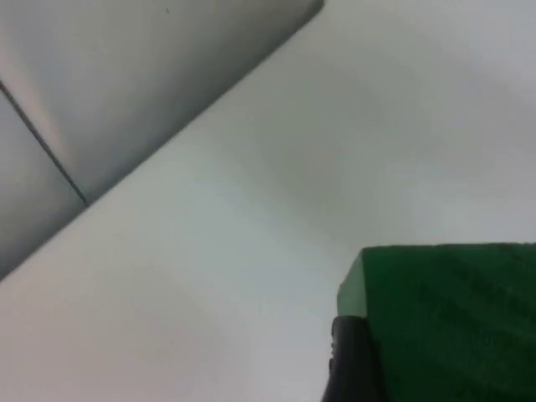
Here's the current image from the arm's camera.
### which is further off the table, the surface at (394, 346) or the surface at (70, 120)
The surface at (394, 346).

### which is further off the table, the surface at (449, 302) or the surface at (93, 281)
The surface at (449, 302).

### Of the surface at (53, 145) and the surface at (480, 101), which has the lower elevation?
The surface at (480, 101).

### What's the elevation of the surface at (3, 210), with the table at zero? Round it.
About 2 centimeters.

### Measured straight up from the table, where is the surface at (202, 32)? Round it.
About 4 centimeters.

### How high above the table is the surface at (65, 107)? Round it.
About 6 centimeters.

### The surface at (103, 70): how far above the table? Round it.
About 7 centimeters.

